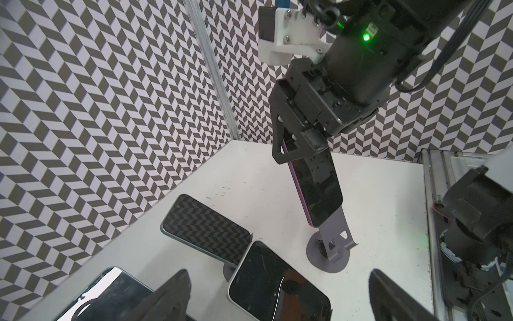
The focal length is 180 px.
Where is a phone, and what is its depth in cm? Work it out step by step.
Location: (193, 223)
Endpoints: (197, 249), (217, 212)
Size in the image = sqrt((217 - 197)^2 + (249 - 212)^2) = 42 px
Real size ≈ 6.7 cm
Distance = focal length * real size / size in the image = 180 * 6.7 / 42 = 28.7 cm
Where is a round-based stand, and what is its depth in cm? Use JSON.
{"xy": [319, 261], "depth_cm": 35.1}
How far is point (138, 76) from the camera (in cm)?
50.3
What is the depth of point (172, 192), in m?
0.592
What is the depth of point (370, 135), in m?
0.581
